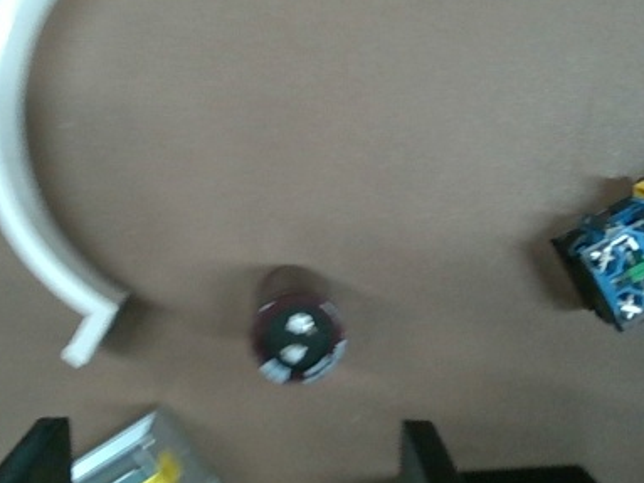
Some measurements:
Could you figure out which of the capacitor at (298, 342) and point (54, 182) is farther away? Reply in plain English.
Probably point (54, 182).

